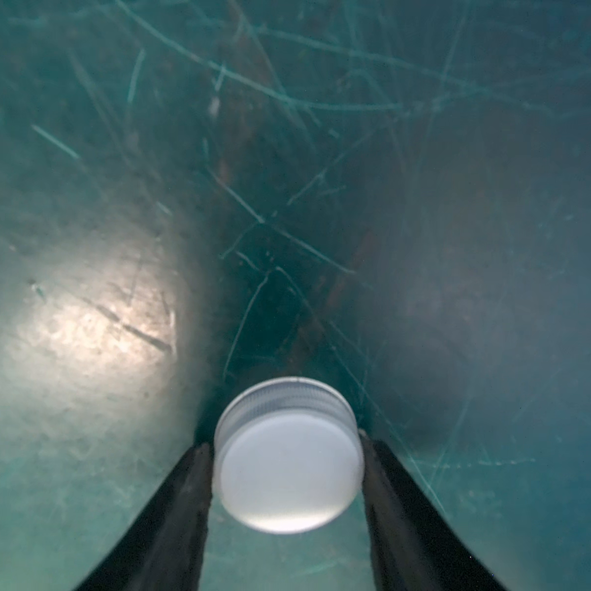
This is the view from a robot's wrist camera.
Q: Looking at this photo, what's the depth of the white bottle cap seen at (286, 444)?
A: Close to 8.1 cm.
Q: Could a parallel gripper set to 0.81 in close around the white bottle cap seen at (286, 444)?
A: no
